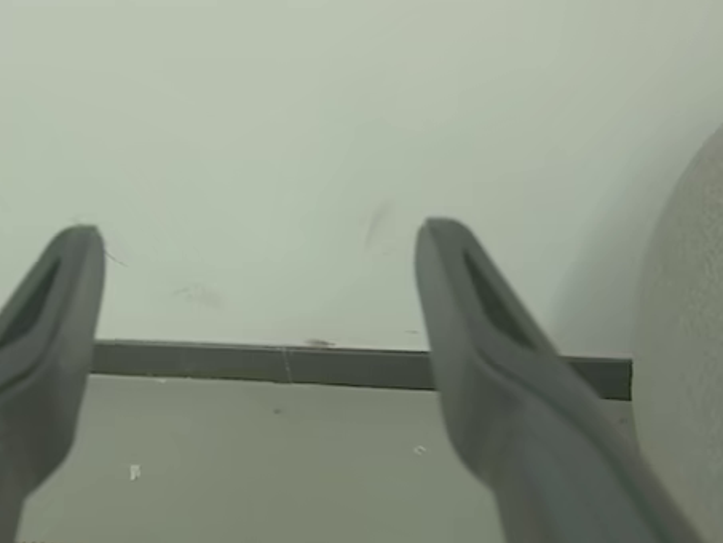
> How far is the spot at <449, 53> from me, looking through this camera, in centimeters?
about 53 centimeters
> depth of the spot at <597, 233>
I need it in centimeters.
about 61 centimeters
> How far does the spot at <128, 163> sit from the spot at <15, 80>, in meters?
about 0.11 meters
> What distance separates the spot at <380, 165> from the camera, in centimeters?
about 60 centimeters
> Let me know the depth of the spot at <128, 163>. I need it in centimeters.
about 63 centimeters
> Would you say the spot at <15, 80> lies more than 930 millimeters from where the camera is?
nope
